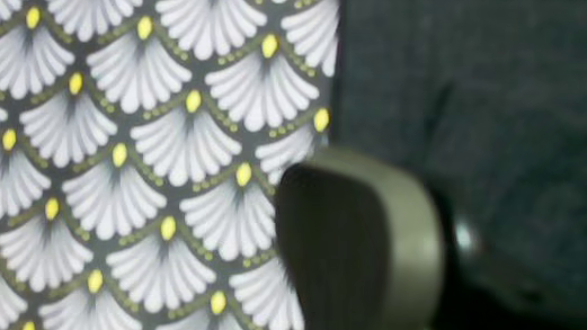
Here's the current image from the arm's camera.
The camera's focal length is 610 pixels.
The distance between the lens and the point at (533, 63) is 20 centimetres.
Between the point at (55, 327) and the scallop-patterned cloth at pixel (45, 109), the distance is 7 centimetres.
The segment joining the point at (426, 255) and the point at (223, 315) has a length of 12 centimetres.
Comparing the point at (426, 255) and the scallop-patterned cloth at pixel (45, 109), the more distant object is the scallop-patterned cloth at pixel (45, 109).
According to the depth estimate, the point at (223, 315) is 18 centimetres from the camera.
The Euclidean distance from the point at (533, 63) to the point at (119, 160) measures 12 centimetres.
